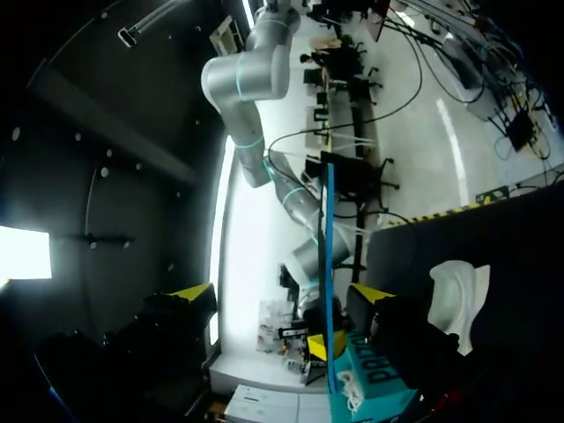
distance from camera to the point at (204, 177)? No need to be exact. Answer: 10 ft
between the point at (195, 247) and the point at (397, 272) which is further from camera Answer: the point at (195, 247)
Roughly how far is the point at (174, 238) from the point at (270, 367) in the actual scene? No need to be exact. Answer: 10 ft
